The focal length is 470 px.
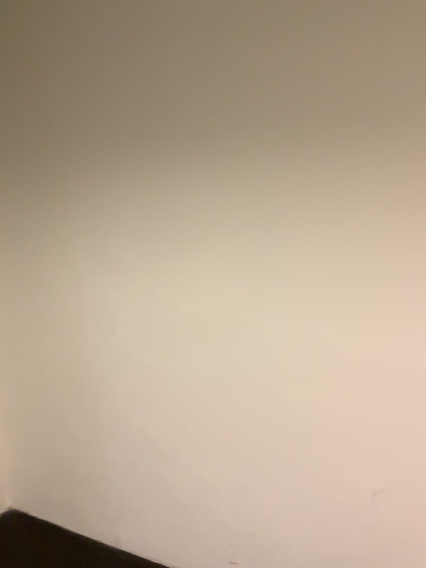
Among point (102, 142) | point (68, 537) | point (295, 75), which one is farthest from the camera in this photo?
point (68, 537)

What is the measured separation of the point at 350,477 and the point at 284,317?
489 mm

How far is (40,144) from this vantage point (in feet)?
4.78

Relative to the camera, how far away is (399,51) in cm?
99

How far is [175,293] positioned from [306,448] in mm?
583

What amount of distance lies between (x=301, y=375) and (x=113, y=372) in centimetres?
66

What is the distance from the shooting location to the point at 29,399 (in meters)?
1.85

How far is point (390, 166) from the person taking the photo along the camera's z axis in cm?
105

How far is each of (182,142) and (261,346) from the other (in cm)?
59

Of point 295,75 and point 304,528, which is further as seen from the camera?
point 304,528

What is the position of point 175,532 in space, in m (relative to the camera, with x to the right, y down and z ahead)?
(-0.13, 0.90, 1.67)

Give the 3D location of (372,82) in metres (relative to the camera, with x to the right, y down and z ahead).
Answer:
(0.35, -0.42, 1.02)

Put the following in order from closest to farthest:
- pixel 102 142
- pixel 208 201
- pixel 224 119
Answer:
pixel 224 119 < pixel 208 201 < pixel 102 142

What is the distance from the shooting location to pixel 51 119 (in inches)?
55.7

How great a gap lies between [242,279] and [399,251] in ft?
1.34

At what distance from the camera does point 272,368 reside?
1.33 meters

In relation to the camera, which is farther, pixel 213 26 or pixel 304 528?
pixel 304 528

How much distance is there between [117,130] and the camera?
1.32 metres

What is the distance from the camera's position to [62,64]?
134 centimetres

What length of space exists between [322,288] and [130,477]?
1024 millimetres

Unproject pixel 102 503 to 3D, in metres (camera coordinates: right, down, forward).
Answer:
(-0.42, 0.86, 1.81)

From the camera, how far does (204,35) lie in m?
1.16

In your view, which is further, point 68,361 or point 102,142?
point 68,361
